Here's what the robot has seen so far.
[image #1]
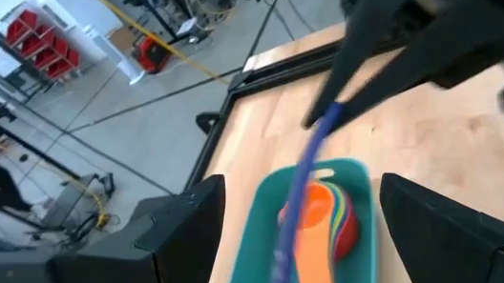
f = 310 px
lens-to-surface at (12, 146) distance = 88.3 inches
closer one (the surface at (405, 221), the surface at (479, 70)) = the surface at (405, 221)
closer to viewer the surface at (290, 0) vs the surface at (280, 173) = the surface at (280, 173)
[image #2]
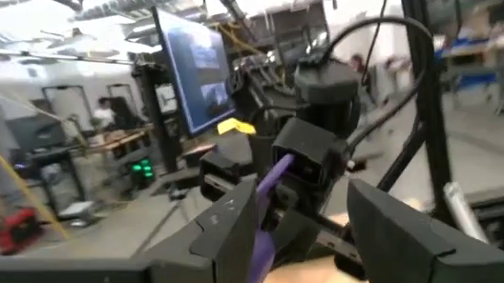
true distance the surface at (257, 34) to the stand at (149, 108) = 159.6 inches
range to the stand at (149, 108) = 43.9 inches
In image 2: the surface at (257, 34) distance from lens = 190.2 inches
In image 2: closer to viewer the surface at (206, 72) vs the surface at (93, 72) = the surface at (206, 72)
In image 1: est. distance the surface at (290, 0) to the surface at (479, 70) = 135.7 inches
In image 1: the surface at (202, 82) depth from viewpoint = 122.8 inches
